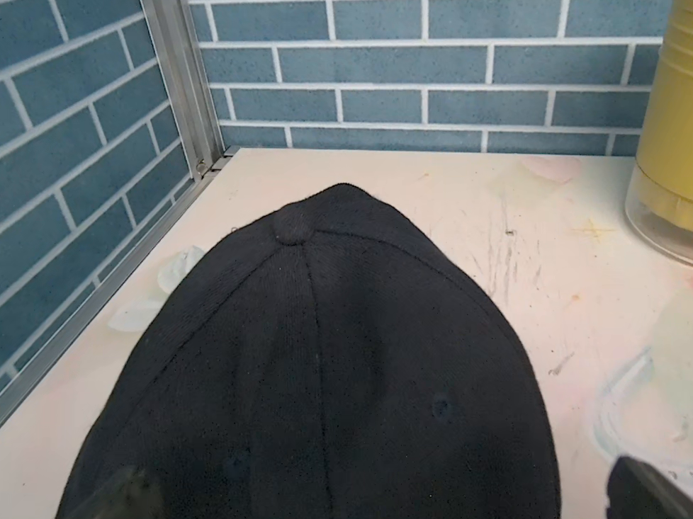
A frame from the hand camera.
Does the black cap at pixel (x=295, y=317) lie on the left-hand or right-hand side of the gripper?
Left
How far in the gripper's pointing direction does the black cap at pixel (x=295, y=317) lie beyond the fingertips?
1.9 inches
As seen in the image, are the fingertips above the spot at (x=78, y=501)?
Yes
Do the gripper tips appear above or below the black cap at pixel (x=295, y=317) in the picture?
Below
